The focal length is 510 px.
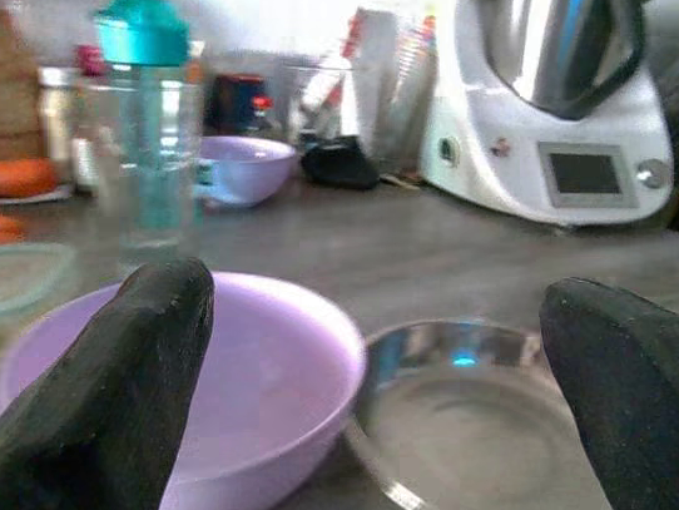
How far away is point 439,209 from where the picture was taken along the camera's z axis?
0.649 m

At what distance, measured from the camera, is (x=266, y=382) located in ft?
0.847

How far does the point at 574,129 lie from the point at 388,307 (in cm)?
39.1

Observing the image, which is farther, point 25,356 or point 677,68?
point 677,68

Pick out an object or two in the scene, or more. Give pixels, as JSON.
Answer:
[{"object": "lilac bowl", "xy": [216, 389]}]

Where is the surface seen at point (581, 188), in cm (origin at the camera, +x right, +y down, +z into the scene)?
(28.3, -7.7, 59.3)

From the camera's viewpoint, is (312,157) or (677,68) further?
(677,68)

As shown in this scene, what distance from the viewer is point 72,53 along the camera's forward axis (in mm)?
643

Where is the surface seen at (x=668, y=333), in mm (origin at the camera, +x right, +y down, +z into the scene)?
(48, 11, 73)

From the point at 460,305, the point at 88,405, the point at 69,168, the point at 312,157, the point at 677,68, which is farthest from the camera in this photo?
the point at 677,68

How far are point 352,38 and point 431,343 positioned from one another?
54.8 centimetres

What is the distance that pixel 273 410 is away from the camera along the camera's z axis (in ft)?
0.813

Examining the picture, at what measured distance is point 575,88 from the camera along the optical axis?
0.605 metres

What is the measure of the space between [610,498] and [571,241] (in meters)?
0.546

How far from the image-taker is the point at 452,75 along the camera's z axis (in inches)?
24.05

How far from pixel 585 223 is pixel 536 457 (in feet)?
1.343

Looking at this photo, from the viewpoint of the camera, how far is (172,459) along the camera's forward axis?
8.2 cm

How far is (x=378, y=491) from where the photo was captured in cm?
23.0
